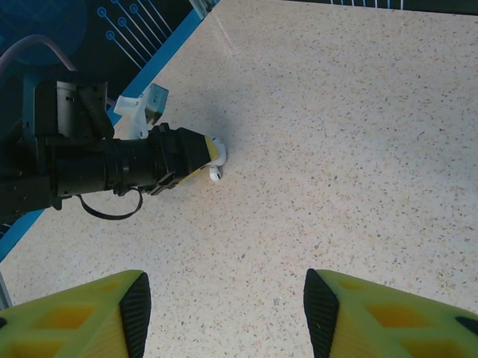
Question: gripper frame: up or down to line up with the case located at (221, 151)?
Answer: Down.

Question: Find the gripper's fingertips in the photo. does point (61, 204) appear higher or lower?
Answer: Higher.

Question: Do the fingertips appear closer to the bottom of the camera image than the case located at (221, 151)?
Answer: Yes.

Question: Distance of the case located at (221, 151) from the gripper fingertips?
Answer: Roughly 13.4 inches.

